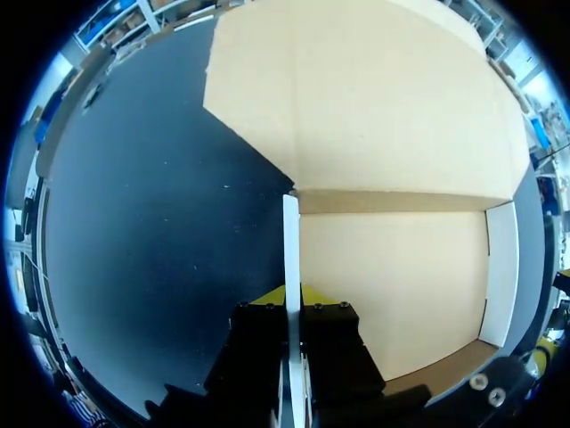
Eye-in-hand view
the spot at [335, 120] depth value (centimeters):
12.4
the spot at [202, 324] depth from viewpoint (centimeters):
10.4
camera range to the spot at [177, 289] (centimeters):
10.8
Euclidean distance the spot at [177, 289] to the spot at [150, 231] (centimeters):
4.9
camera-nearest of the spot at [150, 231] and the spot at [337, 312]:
spot at [337, 312]
